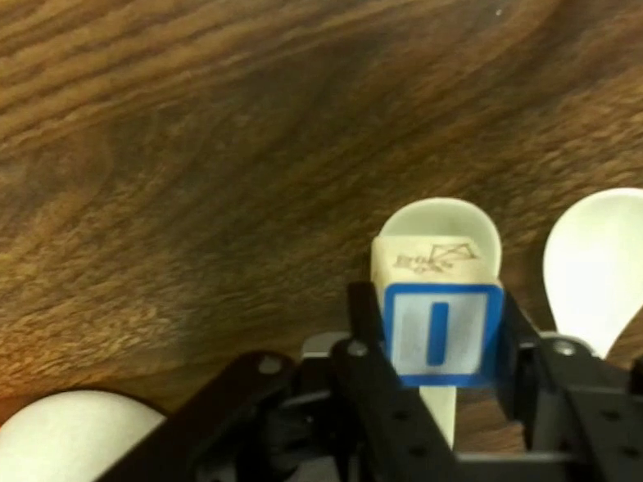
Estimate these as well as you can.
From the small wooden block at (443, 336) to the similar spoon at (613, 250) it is 6.3cm.
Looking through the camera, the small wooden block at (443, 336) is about 15.1cm away.
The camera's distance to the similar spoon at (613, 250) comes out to 17.5cm.
